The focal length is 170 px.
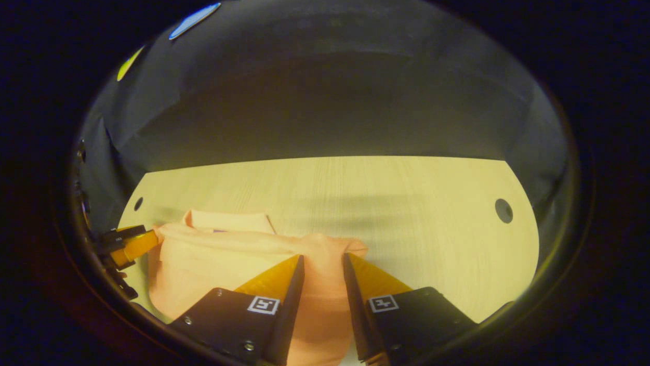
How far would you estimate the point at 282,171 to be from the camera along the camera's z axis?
0.928ft

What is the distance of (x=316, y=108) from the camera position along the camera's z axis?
8.46 inches

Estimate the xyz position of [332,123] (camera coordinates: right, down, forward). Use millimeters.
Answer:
(11, -101, 237)

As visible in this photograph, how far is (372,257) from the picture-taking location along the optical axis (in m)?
0.169

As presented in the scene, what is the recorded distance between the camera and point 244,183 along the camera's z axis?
272 millimetres

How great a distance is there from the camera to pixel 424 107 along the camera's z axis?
0.193 meters

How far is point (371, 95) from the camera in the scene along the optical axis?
0.626ft

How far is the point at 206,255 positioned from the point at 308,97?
0.279m

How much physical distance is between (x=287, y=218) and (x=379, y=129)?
20.3 centimetres

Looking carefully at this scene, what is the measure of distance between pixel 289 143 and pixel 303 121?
57mm

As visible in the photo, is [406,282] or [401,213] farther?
[401,213]

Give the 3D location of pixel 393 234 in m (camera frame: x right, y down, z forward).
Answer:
(0.085, 0.072, 0.187)

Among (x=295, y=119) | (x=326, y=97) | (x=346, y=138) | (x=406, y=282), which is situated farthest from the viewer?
(x=346, y=138)

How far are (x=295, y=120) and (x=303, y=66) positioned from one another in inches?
3.77

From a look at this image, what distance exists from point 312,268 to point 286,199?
0.413 ft

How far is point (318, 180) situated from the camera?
10.27 inches

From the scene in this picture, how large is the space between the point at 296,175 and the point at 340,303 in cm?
22.0

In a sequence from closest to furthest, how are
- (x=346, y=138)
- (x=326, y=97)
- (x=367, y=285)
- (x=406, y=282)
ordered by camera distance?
(x=367, y=285)
(x=406, y=282)
(x=326, y=97)
(x=346, y=138)

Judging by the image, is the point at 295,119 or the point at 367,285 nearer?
the point at 367,285

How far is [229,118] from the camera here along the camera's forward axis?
0.729 feet

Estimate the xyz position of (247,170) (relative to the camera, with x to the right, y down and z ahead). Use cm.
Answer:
(-14.8, -2.7, 29.5)

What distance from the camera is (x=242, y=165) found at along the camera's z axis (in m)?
0.309

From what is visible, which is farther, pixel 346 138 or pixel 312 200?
pixel 346 138
